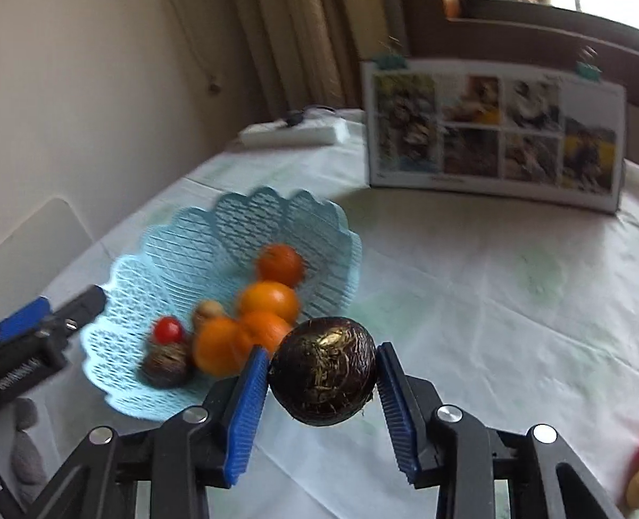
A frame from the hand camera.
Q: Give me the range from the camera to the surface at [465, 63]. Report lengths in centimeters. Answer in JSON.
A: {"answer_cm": 25.5}
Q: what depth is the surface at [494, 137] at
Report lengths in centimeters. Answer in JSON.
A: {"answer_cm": 27.6}
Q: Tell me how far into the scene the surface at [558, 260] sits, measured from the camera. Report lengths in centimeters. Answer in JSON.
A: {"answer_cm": 22.1}
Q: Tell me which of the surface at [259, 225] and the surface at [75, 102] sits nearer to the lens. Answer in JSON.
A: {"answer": "surface at [259, 225]"}
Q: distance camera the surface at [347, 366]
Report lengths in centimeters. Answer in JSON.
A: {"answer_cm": 10.2}
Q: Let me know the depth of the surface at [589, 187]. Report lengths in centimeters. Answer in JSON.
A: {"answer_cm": 24.5}
